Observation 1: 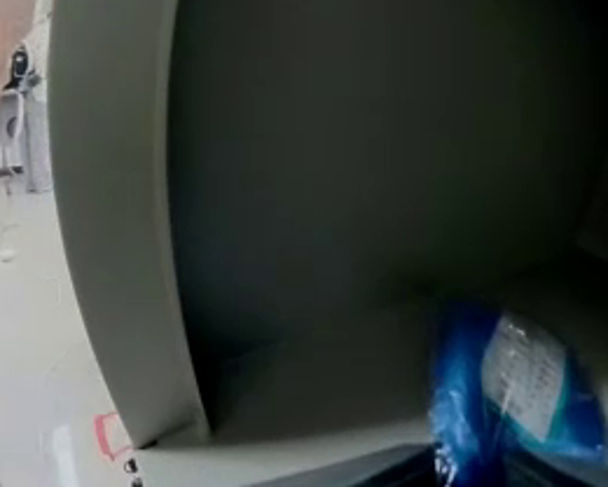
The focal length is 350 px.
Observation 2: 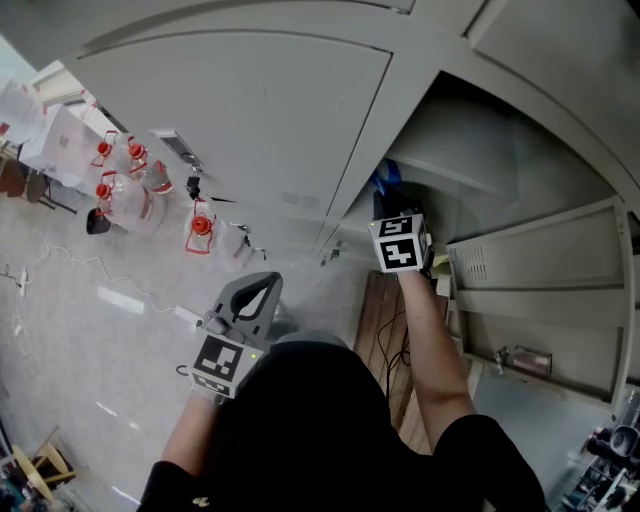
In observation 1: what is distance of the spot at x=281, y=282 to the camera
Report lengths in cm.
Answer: 15.1
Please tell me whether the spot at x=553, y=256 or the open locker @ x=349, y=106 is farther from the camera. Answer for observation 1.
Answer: spot at x=553, y=256
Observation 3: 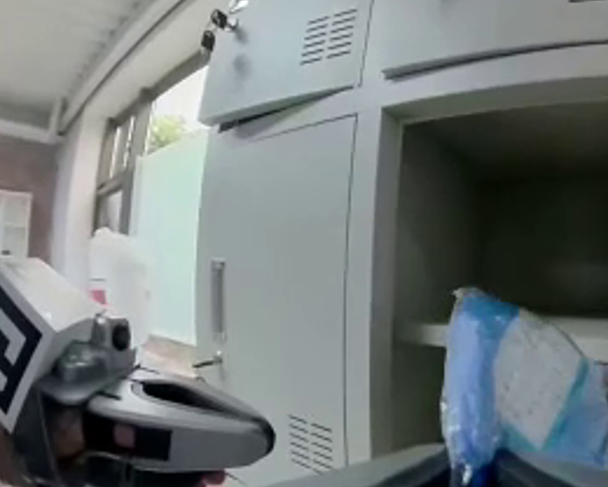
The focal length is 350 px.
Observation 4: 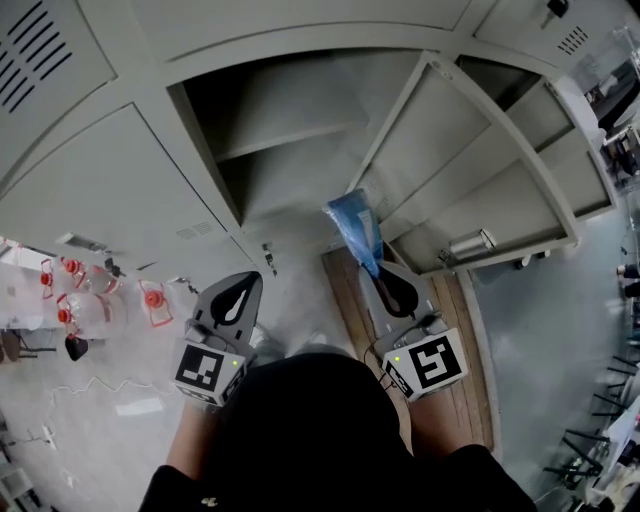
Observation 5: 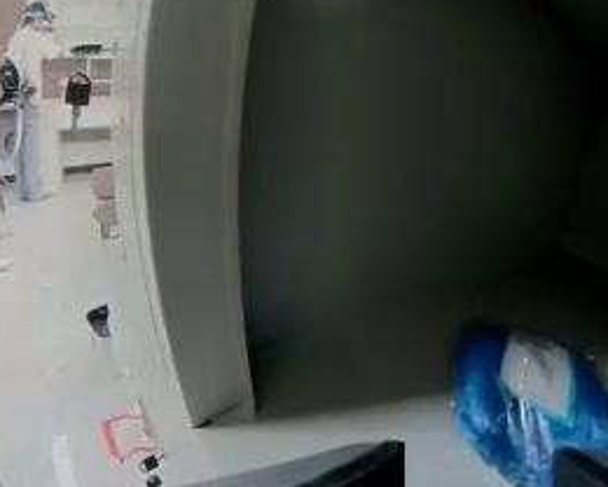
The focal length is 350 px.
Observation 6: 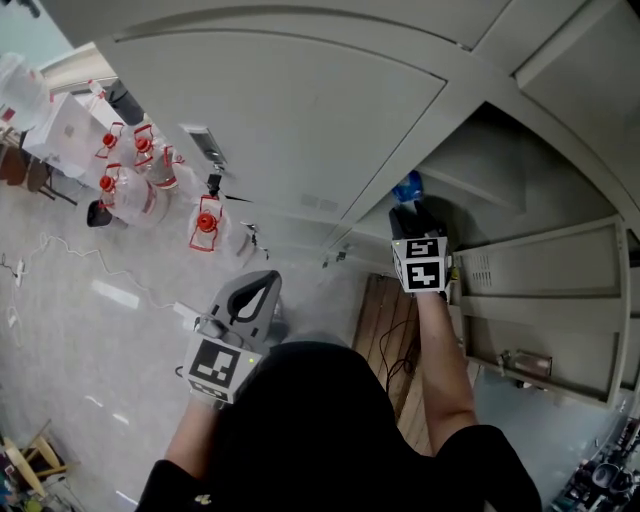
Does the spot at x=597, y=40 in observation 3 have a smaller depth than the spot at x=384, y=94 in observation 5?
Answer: Nope.
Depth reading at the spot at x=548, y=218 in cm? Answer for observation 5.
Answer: 30.0
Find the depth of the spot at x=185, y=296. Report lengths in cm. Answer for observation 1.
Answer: 13.5
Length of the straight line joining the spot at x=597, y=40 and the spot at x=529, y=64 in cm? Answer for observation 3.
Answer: 5.8
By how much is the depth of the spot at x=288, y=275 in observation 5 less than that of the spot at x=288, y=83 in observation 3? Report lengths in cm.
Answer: 25.1
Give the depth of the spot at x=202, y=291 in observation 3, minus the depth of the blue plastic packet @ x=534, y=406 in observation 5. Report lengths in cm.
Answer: 43.0
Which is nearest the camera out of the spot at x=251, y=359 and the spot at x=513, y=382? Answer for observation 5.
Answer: spot at x=513, y=382
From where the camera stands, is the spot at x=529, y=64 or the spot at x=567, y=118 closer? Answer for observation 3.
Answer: spot at x=529, y=64
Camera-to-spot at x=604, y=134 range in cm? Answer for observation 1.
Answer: 24.7
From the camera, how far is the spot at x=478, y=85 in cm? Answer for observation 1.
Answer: 15.2
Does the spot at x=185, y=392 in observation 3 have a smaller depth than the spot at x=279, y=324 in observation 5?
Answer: Nope.
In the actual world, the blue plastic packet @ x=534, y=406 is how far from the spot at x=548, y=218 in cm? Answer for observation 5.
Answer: 26.3
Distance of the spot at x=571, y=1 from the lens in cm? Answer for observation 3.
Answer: 20.4
